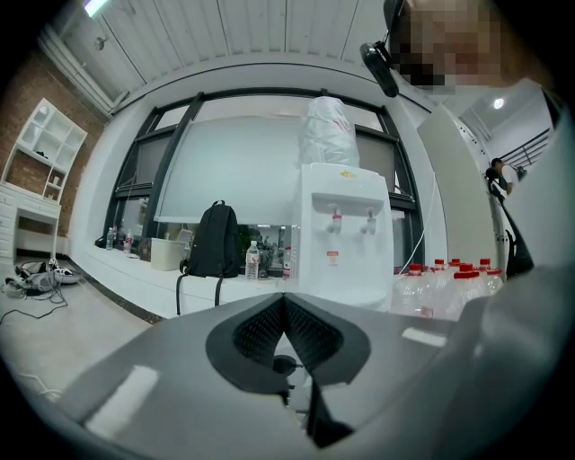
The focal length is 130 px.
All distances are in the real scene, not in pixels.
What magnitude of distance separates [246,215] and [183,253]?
555 mm

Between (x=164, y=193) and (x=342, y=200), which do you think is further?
(x=164, y=193)

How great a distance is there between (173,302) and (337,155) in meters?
1.100

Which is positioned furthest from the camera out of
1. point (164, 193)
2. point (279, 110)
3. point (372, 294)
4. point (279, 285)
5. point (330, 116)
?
point (279, 110)

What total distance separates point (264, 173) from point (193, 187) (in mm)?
664

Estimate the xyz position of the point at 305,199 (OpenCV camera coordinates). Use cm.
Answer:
(5.9, -7.8, 36.3)

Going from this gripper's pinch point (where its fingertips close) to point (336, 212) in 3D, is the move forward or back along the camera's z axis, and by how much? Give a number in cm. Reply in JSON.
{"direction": "forward", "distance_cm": 23.1}

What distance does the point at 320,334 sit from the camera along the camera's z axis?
6.0 cm

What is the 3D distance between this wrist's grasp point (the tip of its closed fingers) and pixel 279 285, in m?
0.641

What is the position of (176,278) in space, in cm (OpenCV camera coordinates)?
(-62.6, 29.5, 63.8)

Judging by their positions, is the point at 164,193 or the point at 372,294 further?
the point at 164,193

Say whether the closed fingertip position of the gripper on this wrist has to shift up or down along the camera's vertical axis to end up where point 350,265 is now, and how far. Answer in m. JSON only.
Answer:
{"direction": "down", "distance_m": 0.059}

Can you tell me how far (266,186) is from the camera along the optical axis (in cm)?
110.2

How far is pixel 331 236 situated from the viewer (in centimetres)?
38.1

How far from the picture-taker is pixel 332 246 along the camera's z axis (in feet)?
1.234

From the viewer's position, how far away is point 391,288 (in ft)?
1.086

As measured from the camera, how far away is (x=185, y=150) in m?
1.137

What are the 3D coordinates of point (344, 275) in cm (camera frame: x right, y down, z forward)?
(17.4, 13.9, 36.2)

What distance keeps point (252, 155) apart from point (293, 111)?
30.78 inches

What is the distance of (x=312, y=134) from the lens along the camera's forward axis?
18.82 inches

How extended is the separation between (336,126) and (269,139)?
915 mm

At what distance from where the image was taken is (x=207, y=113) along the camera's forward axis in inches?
49.66

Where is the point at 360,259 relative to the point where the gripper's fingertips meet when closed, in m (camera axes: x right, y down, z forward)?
(0.222, 0.042, 0.261)

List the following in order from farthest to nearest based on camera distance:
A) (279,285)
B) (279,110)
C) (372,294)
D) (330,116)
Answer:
(279,110)
(279,285)
(330,116)
(372,294)

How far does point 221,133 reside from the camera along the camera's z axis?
1.173 metres

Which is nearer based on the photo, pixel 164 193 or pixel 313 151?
pixel 313 151

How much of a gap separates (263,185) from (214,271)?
0.761 m
